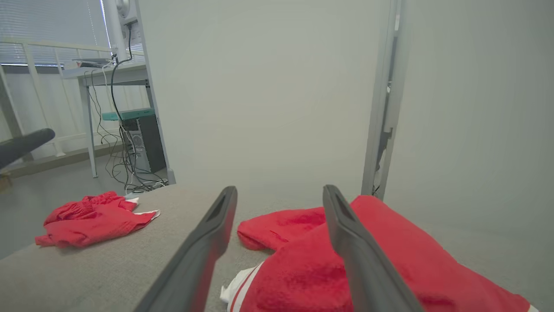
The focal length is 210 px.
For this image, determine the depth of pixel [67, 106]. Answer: Pixel [67, 106] sits about 176.5 cm away.
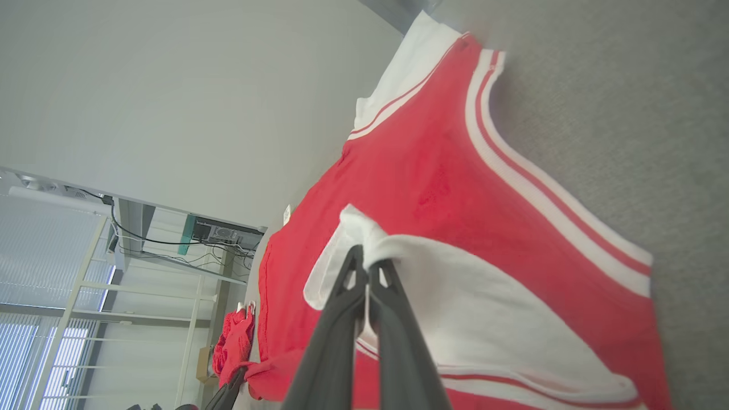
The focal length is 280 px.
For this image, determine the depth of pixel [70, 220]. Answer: Pixel [70, 220] sits about 190.7 cm away.
